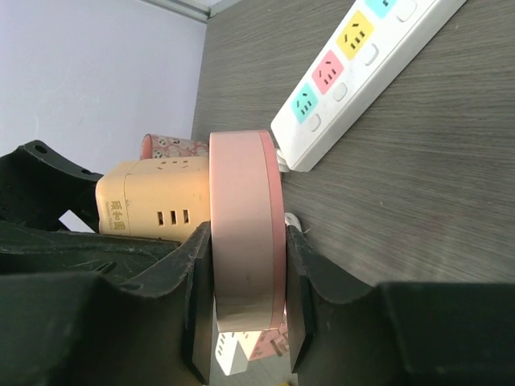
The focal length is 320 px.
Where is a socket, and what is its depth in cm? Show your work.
Pixel: (330, 68)
Edge pixels: (316, 85), (337, 58)
Size in pixels = sqrt((337 - 316)^2 + (85 - 58)^2) = 34 px
True size: about 3.3 cm
Distance from the camera = focal length * true size / size in pixels = 320 * 3.3 / 34 = 31.1 cm
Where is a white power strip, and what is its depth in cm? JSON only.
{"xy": [381, 34], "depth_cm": 26.8}
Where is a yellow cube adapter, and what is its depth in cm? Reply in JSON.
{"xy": [154, 197], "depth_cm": 15.5}
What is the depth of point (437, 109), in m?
0.255
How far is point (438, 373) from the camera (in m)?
0.031
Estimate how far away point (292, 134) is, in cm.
36.1
